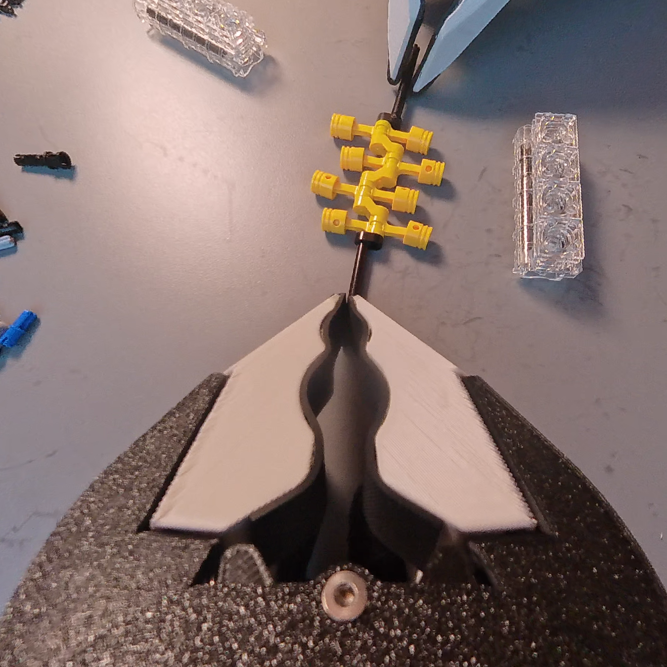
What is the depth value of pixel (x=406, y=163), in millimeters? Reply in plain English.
Its depth is about 180 mm.

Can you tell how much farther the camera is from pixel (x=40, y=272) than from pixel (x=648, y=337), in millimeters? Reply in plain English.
27 mm.

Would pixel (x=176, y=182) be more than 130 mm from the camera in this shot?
yes

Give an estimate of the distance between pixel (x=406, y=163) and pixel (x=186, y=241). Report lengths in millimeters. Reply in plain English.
Roughly 103 mm.

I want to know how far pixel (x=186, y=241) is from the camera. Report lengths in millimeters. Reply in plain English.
Close to 176 mm.

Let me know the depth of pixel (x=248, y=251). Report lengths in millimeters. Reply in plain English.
Estimated at 172 mm.

